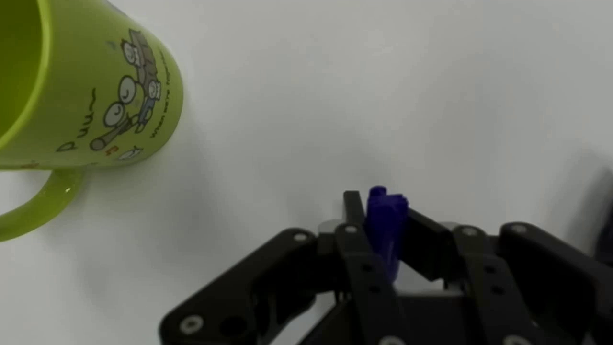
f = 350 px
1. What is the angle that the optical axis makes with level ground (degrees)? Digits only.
84
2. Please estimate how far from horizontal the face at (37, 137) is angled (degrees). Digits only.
89
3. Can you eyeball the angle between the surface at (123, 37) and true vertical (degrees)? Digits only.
2
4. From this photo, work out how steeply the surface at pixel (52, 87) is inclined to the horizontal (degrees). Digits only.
88
